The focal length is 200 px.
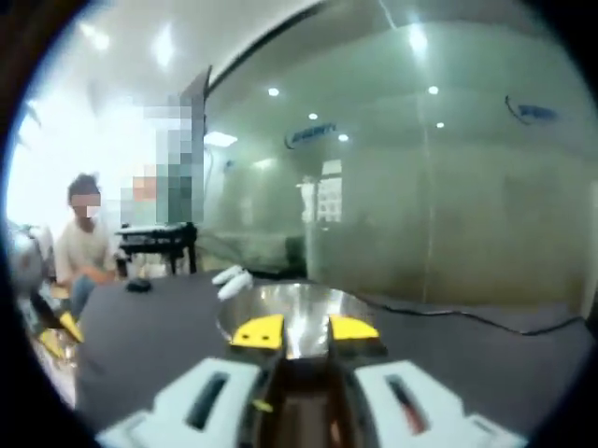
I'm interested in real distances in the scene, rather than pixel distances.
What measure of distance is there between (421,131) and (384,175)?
6.74 inches

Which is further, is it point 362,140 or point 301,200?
point 301,200

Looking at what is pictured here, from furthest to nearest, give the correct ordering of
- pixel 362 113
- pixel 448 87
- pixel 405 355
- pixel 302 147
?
pixel 302 147, pixel 362 113, pixel 448 87, pixel 405 355

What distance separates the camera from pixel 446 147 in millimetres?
377

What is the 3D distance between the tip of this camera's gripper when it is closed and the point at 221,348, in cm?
24.5

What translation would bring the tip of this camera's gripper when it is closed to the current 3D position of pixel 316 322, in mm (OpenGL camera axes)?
(4, -100, -160)

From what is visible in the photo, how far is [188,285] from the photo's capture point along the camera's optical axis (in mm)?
525

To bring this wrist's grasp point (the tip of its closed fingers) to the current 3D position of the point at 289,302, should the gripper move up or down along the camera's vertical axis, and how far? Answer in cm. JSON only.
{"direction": "down", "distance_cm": 7.8}

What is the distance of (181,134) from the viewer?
63.1cm

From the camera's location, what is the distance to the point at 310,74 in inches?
25.97

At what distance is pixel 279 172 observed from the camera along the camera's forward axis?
0.787 meters

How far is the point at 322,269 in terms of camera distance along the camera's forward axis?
2.240ft

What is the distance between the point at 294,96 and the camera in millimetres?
721

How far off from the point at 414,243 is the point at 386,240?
8.3cm

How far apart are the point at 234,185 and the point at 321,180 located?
1.950 feet

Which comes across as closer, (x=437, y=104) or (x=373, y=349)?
(x=373, y=349)

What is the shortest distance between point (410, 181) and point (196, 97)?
2.567ft

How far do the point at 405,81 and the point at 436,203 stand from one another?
38.4 cm

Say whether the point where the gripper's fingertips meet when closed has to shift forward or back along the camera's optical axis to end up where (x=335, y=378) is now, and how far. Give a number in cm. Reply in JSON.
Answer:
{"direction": "back", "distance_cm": 7.1}

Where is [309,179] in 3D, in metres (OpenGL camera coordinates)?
(0.010, 0.164, -0.689)

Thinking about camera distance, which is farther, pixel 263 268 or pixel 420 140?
pixel 263 268

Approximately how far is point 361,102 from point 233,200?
821 millimetres

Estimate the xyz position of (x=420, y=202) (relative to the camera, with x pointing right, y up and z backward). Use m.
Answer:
(0.293, 0.061, -0.443)

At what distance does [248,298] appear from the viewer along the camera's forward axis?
0.961ft

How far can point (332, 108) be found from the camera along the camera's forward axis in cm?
60.7

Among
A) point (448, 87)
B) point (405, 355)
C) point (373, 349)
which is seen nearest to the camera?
point (373, 349)

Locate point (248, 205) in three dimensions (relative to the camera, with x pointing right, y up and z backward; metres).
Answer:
(-0.292, 0.099, -0.942)
